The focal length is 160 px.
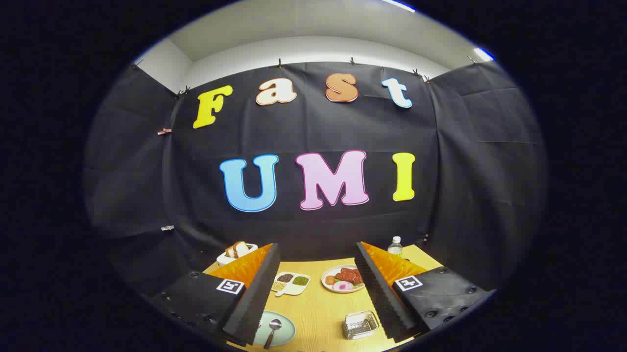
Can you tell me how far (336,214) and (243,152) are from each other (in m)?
0.612

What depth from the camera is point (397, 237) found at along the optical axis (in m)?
0.538

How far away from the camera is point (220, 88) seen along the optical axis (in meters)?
0.722

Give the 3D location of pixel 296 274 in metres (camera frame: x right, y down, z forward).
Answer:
(-0.097, 0.478, 0.611)

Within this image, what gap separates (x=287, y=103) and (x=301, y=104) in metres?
0.074

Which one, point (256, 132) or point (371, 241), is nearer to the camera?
point (256, 132)

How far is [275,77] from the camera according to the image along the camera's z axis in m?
0.747

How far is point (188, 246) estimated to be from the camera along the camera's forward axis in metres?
0.761

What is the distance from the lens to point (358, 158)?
0.800 metres

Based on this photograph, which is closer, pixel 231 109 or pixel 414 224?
pixel 231 109

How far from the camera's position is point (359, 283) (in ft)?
1.584

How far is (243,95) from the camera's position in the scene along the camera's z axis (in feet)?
2.433

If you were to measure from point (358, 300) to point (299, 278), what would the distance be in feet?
0.934

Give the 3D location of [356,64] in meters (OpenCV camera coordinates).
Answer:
(0.263, -0.919, 0.777)

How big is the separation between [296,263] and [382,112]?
1.084 m

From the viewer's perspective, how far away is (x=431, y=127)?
2.749ft
